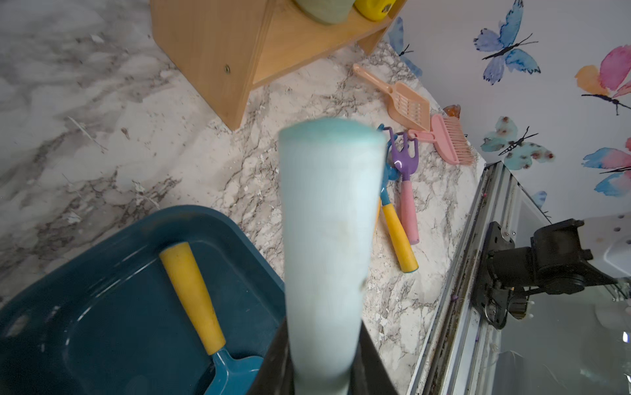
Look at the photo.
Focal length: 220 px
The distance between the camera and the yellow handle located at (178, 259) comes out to 20.7cm.
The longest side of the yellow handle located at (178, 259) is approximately 10.1cm.
